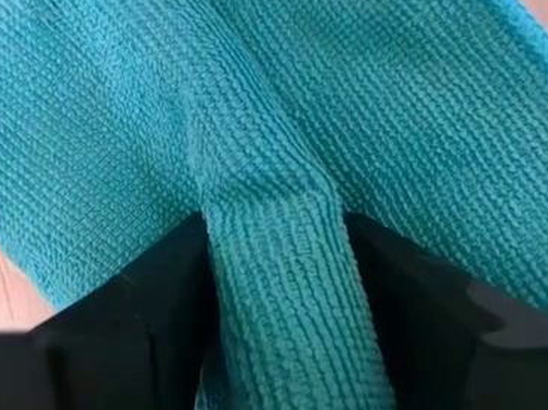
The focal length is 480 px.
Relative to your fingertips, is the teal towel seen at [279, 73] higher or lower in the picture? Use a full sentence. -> In the picture, the teal towel seen at [279, 73] appears higher than the fingertips.
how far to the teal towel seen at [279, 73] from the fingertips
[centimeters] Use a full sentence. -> The Euclidean distance from the gripper fingertips to the teal towel seen at [279, 73] is 3.9 cm.
